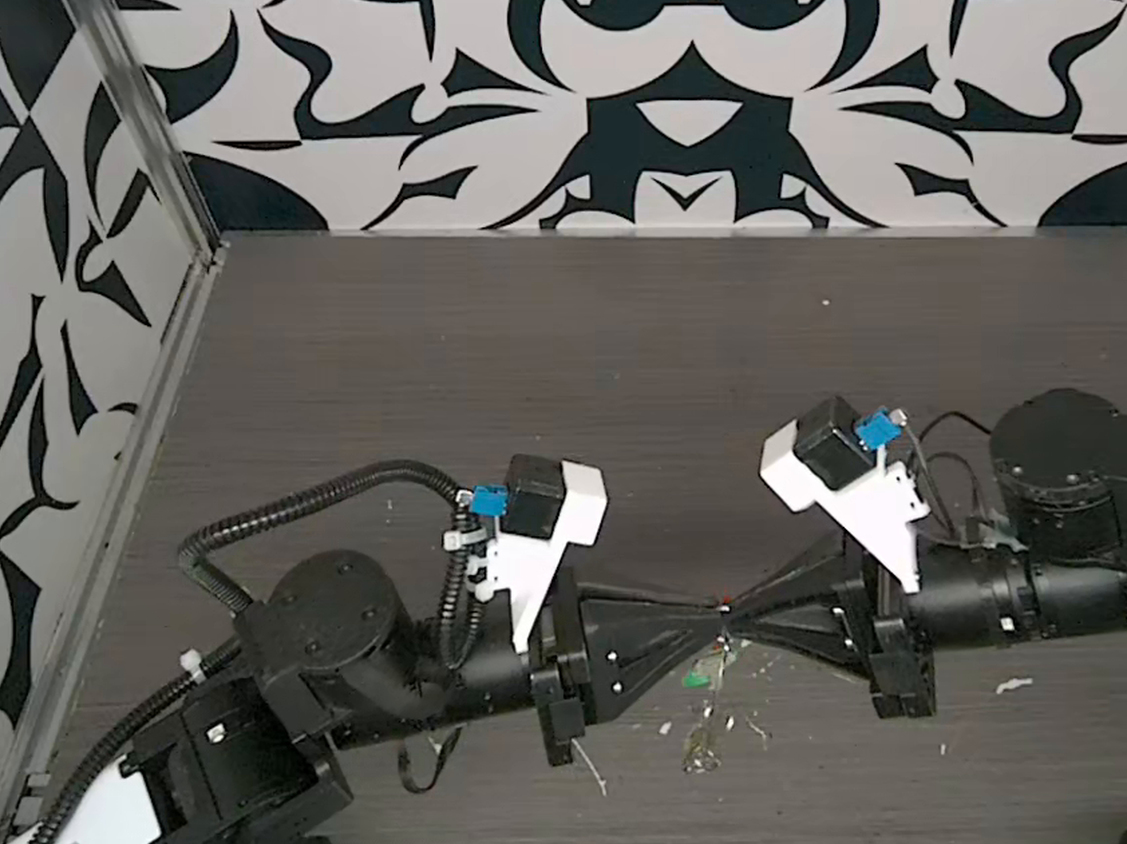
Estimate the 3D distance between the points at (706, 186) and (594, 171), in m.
0.136
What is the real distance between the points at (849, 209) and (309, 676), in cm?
96.6
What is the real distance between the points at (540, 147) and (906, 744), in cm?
73.1
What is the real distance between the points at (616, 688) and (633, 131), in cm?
77.3
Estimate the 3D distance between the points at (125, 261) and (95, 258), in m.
0.052
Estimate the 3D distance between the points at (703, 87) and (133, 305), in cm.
68.3
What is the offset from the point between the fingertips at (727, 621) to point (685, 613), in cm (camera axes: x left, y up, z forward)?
2.2, 0.6, -0.7
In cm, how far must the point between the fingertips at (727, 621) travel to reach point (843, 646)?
6.3
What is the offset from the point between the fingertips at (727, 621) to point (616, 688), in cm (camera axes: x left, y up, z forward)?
5.8, -3.0, -1.5
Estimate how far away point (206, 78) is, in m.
1.105
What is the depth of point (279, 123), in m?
1.134
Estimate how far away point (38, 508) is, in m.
0.948
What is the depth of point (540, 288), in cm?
126.7
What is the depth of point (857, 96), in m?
1.128
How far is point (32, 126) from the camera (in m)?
0.948
